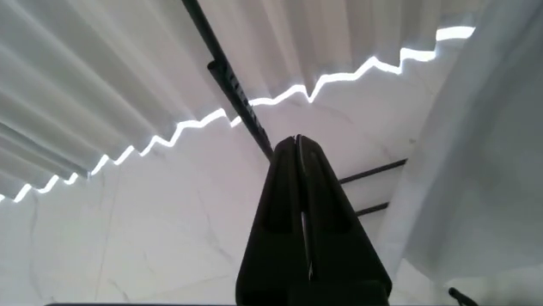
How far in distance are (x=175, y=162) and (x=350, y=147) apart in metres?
0.853

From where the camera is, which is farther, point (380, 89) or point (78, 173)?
point (78, 173)

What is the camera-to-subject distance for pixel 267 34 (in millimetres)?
1181

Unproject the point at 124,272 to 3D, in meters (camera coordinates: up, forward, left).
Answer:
(-0.501, 1.165, 0.619)

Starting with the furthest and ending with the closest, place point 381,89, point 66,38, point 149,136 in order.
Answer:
point 149,136 → point 381,89 → point 66,38

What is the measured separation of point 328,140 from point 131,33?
906 mm

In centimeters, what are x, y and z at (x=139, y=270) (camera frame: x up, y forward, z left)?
(-48.6, 114.8, 54.6)

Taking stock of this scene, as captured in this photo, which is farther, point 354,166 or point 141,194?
point 141,194

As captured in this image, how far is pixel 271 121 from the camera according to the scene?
138.5 cm

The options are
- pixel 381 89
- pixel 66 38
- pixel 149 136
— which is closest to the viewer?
pixel 66 38

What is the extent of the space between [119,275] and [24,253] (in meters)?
0.633

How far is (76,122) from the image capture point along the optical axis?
1.318 m

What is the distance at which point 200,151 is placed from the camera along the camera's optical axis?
4.625ft

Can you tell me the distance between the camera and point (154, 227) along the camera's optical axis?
1.239m

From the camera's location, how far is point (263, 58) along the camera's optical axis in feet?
4.171

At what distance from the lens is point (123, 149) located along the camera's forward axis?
1.522 meters

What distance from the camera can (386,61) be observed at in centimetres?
132.8

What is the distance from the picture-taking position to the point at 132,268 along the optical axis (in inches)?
45.82

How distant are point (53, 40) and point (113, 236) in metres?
0.845

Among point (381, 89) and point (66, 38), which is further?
point (381, 89)

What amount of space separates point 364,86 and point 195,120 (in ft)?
2.902

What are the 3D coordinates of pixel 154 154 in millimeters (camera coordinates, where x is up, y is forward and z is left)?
(-7, 1496, 627)

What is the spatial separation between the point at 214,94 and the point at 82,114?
0.623m
